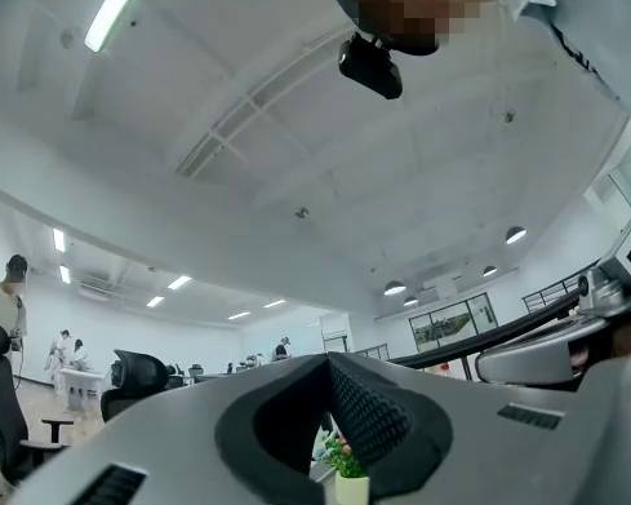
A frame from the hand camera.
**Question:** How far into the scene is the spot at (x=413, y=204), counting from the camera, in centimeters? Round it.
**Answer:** approximately 367 centimeters

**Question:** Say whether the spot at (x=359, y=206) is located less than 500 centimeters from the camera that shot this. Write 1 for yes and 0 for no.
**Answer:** 1

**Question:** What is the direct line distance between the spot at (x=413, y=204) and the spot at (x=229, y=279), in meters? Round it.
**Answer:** approximately 3.63 meters

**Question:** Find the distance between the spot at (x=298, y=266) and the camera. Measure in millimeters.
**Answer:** approximately 3700 millimeters

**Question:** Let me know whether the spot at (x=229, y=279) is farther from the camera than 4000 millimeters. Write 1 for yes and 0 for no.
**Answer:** 0

